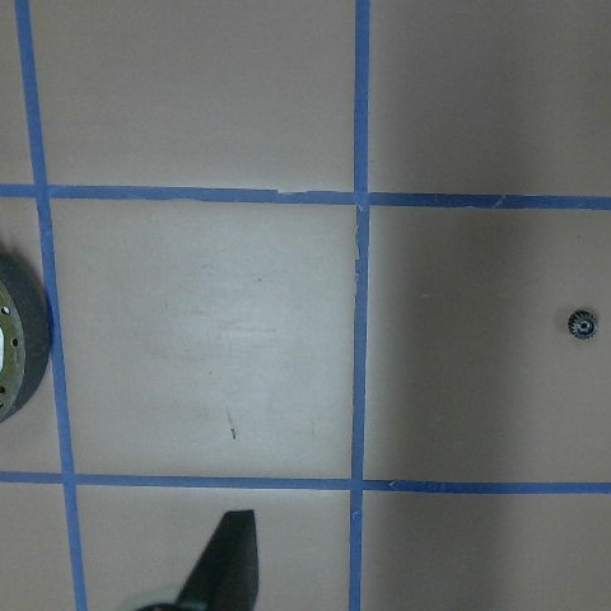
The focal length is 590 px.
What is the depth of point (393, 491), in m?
0.49
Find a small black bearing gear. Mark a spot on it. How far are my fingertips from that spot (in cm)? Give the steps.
Where the fingertips would meet: at (432, 519), depth ≈ 16.0 cm
Small black bearing gear: at (582, 323), depth ≈ 46.2 cm
Ahead = object depth − fingertip depth = 46.2 − 16.0 = 30.2 cm
Right of the fingertips ≈ 14.1 cm
Down from the fingertips ≈ -4.5 cm
Total distance = √(ahead² + right² + down²) = √(30.2² + 14.1² + (-4.5)²) = 33.6 cm
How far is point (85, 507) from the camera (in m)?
0.49
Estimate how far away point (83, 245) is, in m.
0.45
